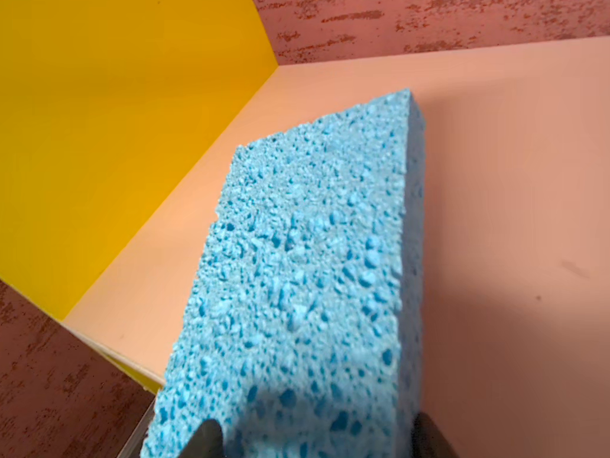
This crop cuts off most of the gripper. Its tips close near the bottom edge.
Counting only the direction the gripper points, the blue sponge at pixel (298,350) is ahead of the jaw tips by 0.5 in.
